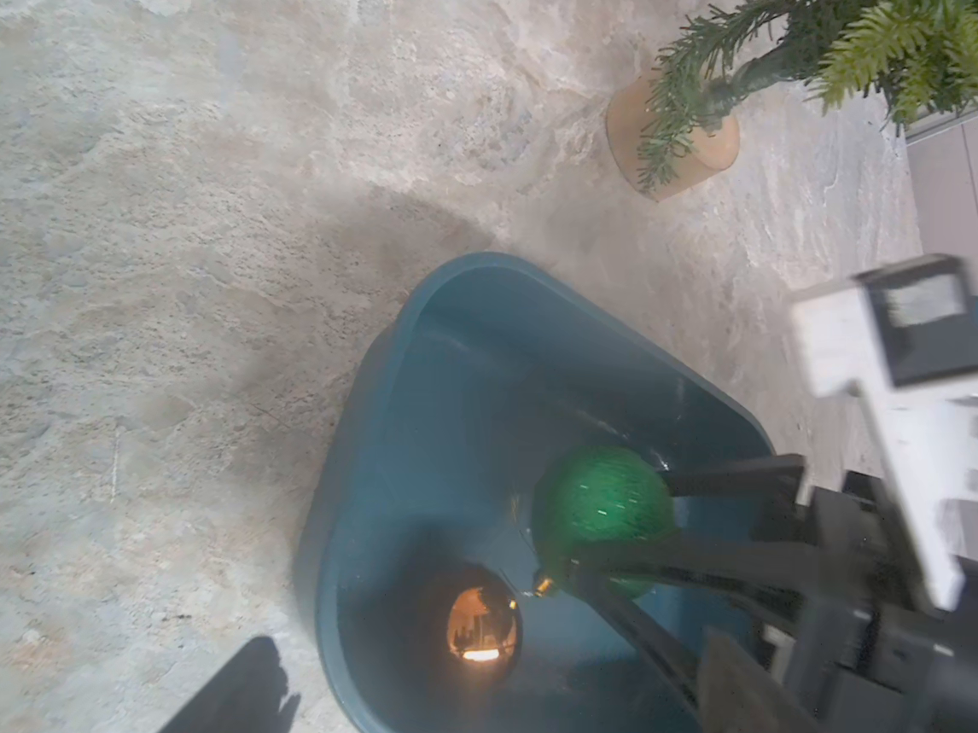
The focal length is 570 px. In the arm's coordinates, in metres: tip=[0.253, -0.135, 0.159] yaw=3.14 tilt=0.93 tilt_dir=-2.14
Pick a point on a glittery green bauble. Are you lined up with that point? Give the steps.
Glittery green bauble: pixel (600, 496)
Spot straight below the gripper: (258, 568)
Gap right in the picture ≈ 0.110 m
Gap up in the picture ≈ 0.023 m
Picture right, in the arm's axes = (cos(yaw), sin(yaw)) = (cos(3.14), sin(3.14)) = (-1.000, 0.002)
Picture up, in the arm's axes = (-sin(yaw), cos(yaw)) = (-0.002, -1.000)
Move = gap right × picture right + gap up × picture up = 0.110 × (-1.000, 0.002) + 0.023 × (-0.002, -1.000) = (-0.110, -0.023) m
New position = tip + move = (0.253, -0.135) + (-0.110, -0.023) = (0.143, -0.158) m
Distance to move = √((-0.110)² + (-0.023)²) = 0.112 m
Lined up (within 0.02 m)? 0.112 ≥ 0.02, so no
